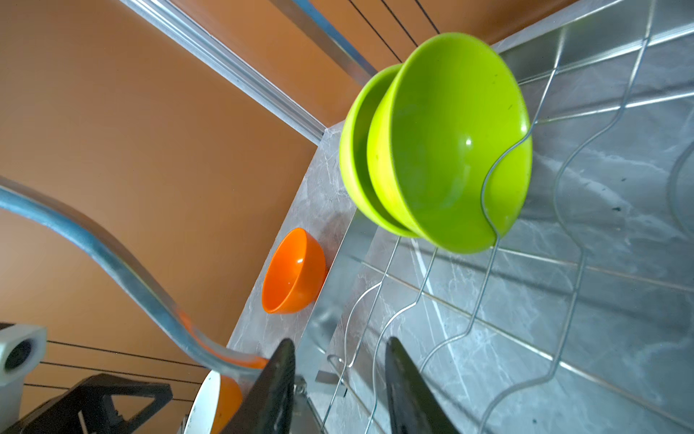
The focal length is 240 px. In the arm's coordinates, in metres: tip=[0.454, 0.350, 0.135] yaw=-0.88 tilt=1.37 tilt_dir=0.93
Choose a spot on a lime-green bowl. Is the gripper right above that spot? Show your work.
Lime-green bowl: pixel (452, 112)
Spot straight below the gripper: (490, 399)
Gap right in the picture ≈ 0.073 m (measured in the arm's xy plane; from this camera angle, the point appears left of the landing spot)
Gap up in the picture ≈ 0.134 m
Picture right, in the arm's axes = (cos(yaw), sin(yaw)) = (cos(-0.88), sin(-0.88)) = (0.637, -0.771)
Picture up, in the arm's axes = (-sin(yaw), cos(yaw)) = (0.771, 0.637)
Move = gap right × picture right + gap up × picture up = 0.073 × (0.637, -0.771) + 0.134 × (0.771, 0.637) = (0.150, 0.029) m
Target = tip + move = (0.454, 0.350) + (0.150, 0.029) = (0.604, 0.379) m
Length of the move = √(0.150² + 0.029²) = 0.153 m
Lined up (within 0.02 m)? 0.153 ≥ 0.02, so no
